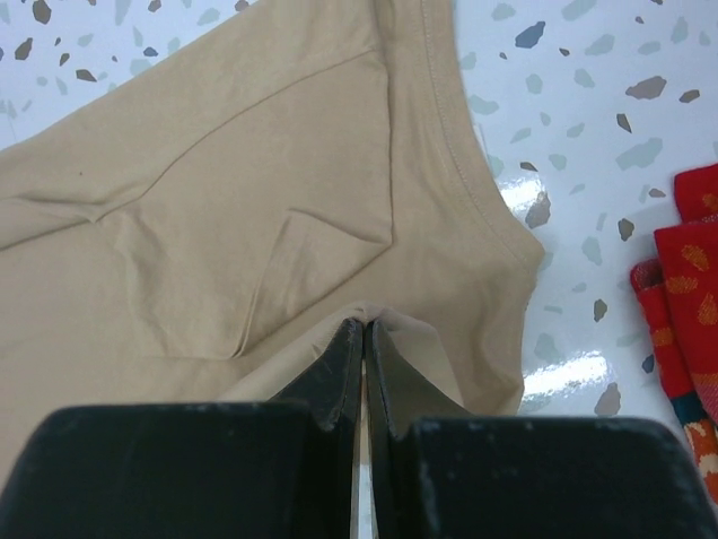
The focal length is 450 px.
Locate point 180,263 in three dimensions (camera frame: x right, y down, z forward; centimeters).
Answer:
(-12.1, -0.4, 30.3)

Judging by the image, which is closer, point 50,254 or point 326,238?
point 326,238

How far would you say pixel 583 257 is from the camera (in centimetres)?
25.6

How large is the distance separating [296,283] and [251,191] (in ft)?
0.22

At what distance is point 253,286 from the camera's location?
0.30 metres

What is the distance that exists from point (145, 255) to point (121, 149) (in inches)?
3.14

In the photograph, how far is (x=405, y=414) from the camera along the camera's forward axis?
73 millimetres

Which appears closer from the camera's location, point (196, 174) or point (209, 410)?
point (209, 410)

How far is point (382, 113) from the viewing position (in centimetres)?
27.8

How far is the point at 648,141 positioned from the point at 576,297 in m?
0.10

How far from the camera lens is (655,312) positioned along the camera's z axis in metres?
0.23

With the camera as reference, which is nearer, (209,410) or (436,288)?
(209,410)

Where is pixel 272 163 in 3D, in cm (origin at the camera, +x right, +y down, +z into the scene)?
(-5.7, -7.0, 29.4)

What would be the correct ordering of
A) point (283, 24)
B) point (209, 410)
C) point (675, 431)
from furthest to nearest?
point (283, 24)
point (675, 431)
point (209, 410)

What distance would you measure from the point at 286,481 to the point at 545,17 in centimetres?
30.1

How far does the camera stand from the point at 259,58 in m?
0.29

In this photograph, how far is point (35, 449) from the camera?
0.03m

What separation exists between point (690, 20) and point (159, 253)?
349mm

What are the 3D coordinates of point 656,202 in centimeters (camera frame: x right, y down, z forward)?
(17.0, -3.8, 24.8)

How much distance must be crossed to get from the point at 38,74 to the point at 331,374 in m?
0.37

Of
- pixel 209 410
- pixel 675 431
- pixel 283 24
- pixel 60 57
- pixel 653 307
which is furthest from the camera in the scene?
pixel 60 57

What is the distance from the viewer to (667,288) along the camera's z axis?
0.22 metres

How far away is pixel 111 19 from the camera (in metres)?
0.32
